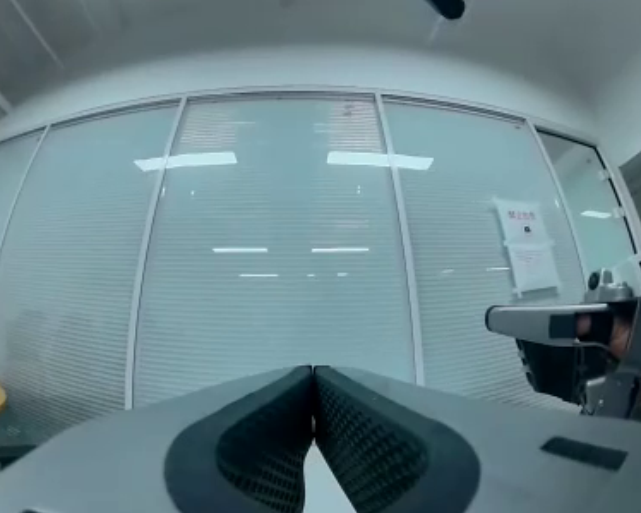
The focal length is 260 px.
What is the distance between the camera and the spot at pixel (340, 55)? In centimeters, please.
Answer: The spot at pixel (340, 55) sits about 155.6 cm away.
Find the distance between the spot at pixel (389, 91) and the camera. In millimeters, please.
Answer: It's roughly 1458 mm from the lens.
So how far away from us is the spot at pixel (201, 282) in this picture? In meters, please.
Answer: Close to 1.034 m.
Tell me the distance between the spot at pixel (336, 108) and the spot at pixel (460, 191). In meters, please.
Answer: Around 0.847 m, point to point.
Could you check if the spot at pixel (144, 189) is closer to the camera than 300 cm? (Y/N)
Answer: Y
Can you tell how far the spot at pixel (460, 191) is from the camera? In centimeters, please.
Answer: Approximately 129.6 cm.
